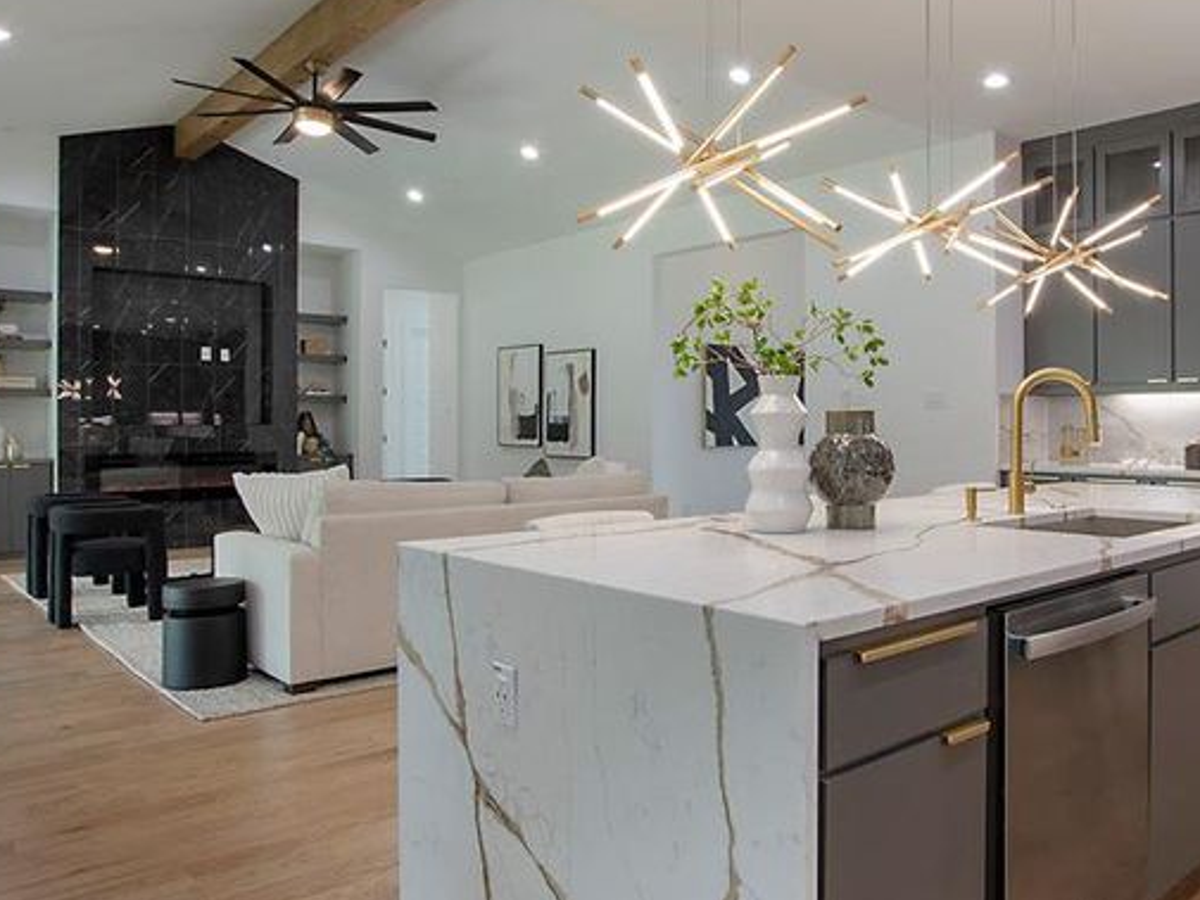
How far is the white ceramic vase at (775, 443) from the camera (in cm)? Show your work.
Endpoints: (773, 375), (780, 533)
Real span ≈ 35.7 cm
Span in pixels = √((780 − 773)² + (533 − 375)²) = 158 px
Focal length ≈ 1010 px
Distance from the camera = focal length × real span ÷ span in pixels = 1010 × 35.7 ÷ 158 = 228.2 cm
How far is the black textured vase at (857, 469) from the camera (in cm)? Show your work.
Endpoints: (852, 409), (852, 530)
Real span ≈ 28.2 cm
Span in pixels = 530 − 409 = 121 px
Distance from the camera = focal length × real span ÷ span in pixels = 1010 × 28.2 ÷ 121 = 235.4 cm
